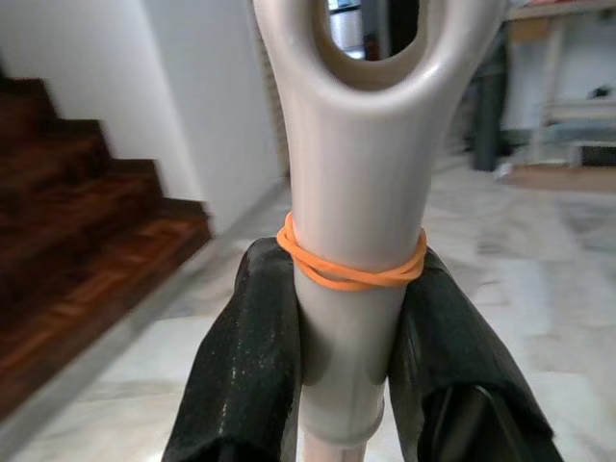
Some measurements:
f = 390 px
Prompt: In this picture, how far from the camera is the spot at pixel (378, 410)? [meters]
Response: 0.100 m.

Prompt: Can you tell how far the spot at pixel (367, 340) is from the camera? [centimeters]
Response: It's about 7.1 cm away.

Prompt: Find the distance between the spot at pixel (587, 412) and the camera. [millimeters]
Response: 869 mm or so.

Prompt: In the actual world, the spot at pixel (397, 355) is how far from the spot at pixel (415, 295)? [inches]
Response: approx 0.5 in

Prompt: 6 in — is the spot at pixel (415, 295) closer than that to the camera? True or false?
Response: True.

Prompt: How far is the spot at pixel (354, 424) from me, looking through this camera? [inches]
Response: Somewhere near 3.7 in.

